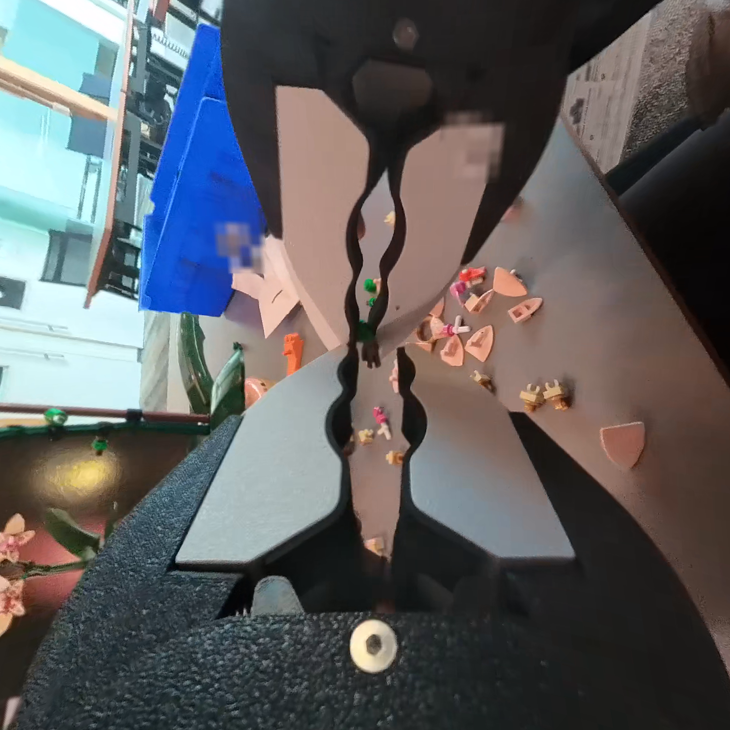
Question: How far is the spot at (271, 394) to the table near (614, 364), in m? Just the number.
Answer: 0.140

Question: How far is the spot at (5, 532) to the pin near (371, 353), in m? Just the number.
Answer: 0.339

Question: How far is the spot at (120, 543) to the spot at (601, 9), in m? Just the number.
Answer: 0.336

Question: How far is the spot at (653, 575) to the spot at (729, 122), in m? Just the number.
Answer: 0.317

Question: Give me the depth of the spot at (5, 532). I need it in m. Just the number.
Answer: 0.299

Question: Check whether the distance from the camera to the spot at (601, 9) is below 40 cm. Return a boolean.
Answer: True

